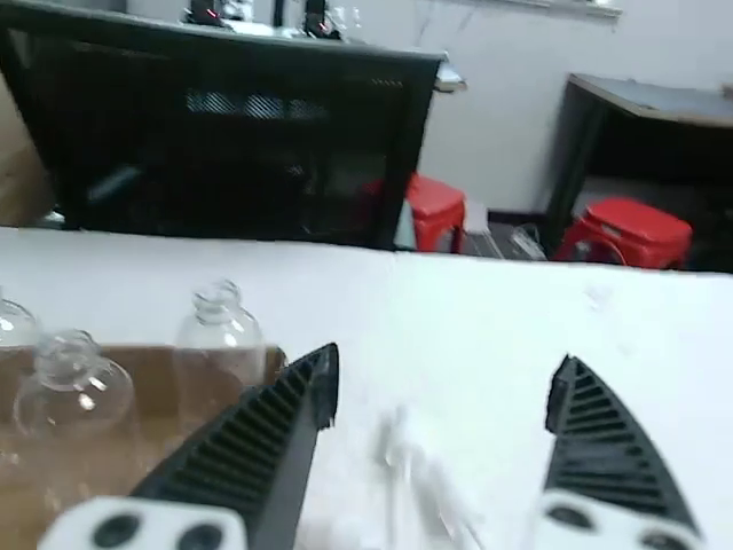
Check whether the distance from the camera to the box wall at (162, 371) is below 0.5 m.
Answer: yes
How far does the camera sit from the spot at pixel (496, 72)? No need to be exact.
Answer: 2.14 m
Could you estimate how far the spot at pixel (393, 37) is from the camera? No need to be exact.
Answer: 2.04 m
